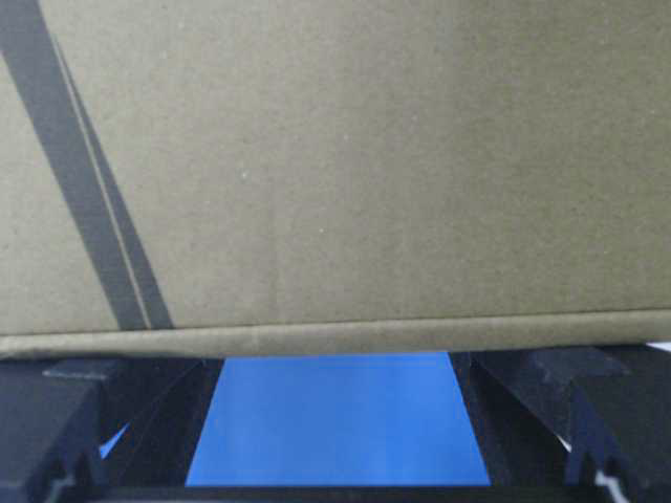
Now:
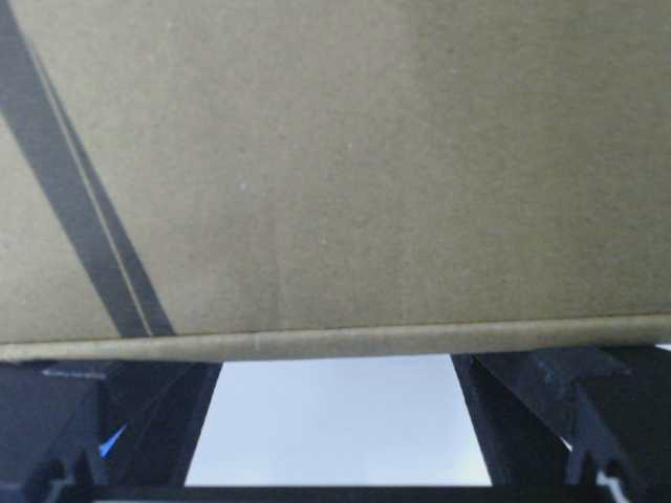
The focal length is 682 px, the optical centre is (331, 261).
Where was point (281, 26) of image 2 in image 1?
moved
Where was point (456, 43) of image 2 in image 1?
out of view
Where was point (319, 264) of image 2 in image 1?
moved
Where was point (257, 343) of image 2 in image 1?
moved
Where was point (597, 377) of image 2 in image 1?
on the gripper
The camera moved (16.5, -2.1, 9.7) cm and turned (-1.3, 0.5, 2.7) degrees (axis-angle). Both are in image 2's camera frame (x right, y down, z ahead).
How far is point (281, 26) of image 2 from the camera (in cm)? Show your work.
Match in image 1: it moved, so can't triangulate
Estimated depth ≈ 8.1 cm
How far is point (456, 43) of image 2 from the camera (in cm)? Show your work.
Match in image 1: out of view, so can't triangulate
Estimated depth ≈ 8.2 cm
